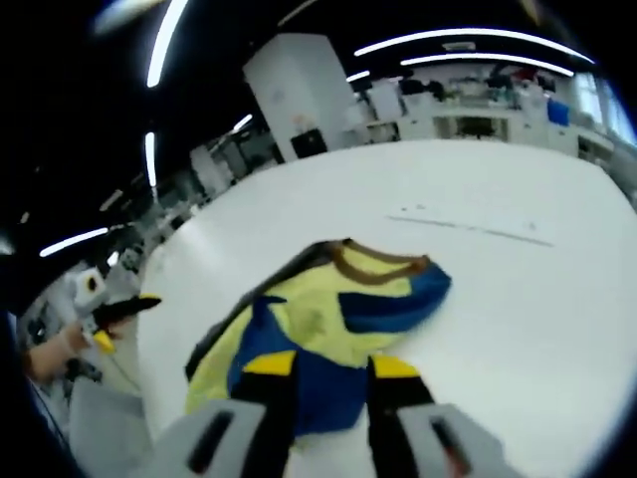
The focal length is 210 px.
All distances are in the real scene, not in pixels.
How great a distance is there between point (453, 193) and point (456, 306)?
262mm

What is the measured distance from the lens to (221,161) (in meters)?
4.795

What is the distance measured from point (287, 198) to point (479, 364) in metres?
0.668

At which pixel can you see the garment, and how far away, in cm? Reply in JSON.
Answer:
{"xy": [318, 334], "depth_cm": 16.4}

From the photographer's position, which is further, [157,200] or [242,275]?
[157,200]

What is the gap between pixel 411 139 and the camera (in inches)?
70.69

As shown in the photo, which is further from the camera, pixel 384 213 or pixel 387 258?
pixel 384 213

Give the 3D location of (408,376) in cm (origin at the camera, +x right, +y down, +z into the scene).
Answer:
(3.7, 5.5, 7.9)

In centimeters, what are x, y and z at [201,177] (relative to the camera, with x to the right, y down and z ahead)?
(-337.4, -212.7, 456.9)

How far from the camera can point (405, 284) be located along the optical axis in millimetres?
226

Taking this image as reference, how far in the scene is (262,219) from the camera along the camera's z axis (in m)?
0.601

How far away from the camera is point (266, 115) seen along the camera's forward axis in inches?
99.09

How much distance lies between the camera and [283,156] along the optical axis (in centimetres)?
302.7

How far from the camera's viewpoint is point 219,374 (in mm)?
176

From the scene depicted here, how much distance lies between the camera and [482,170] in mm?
374

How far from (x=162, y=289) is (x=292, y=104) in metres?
2.703

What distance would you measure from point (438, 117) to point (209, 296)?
2.395m

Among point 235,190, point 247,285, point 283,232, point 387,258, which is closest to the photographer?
point 387,258
